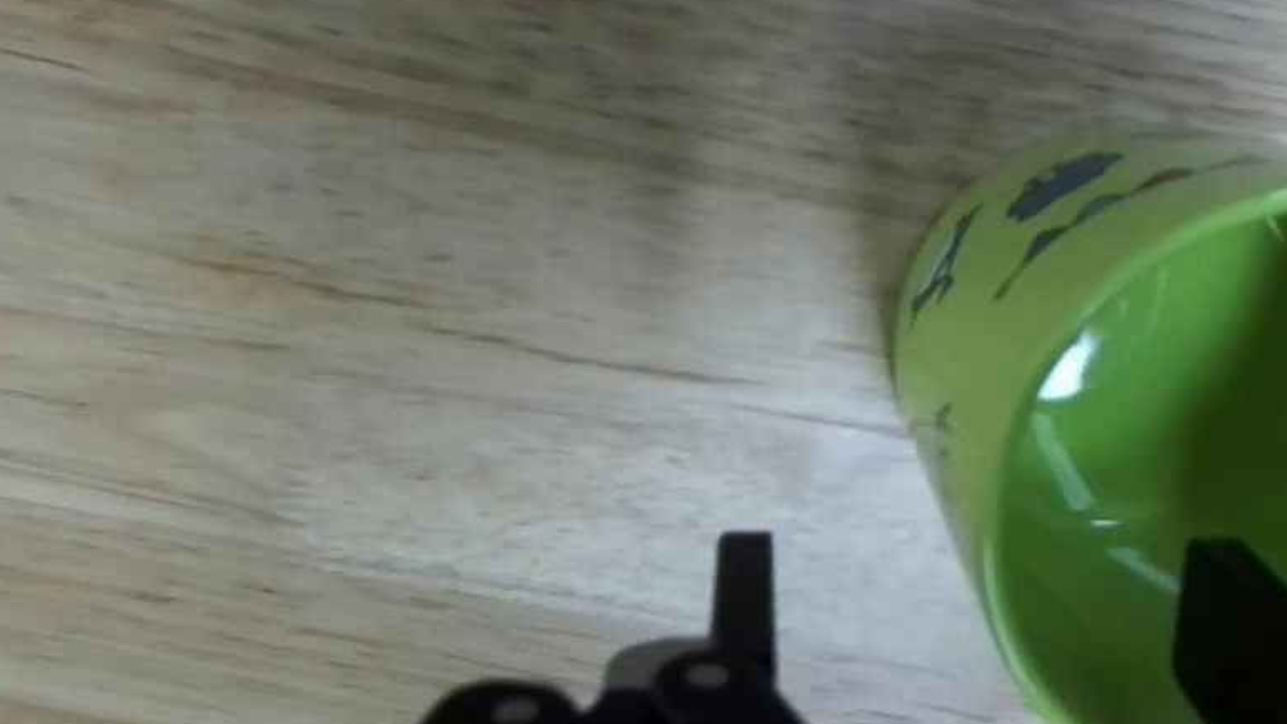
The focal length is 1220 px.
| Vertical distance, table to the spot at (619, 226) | 0 cm |
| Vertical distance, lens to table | 23 cm |
